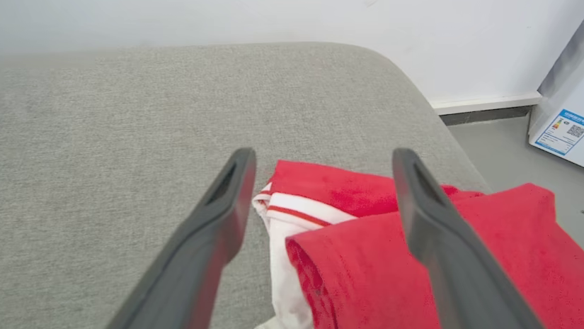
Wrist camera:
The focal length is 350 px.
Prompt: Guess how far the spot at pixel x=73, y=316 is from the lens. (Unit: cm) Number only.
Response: 18.4

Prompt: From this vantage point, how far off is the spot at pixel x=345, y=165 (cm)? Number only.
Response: 26.2

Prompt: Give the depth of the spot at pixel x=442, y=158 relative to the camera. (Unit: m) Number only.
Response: 0.283

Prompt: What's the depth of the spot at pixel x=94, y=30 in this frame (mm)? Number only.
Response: 499

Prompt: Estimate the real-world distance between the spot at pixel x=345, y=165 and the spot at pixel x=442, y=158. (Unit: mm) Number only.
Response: 89

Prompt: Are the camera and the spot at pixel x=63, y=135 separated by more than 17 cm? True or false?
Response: True

